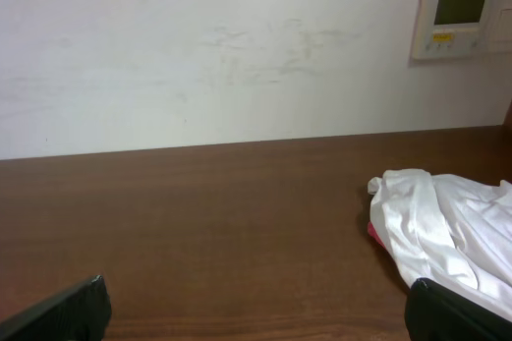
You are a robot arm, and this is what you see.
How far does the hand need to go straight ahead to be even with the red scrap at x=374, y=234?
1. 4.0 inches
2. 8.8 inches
2.

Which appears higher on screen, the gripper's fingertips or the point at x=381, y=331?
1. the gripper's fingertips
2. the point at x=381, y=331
1.

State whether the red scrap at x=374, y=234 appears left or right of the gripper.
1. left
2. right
2.

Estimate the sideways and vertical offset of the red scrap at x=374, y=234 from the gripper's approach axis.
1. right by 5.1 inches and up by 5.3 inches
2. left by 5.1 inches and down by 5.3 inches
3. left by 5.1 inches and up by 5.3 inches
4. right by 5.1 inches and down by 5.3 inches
4.

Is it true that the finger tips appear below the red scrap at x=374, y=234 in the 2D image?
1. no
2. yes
2.

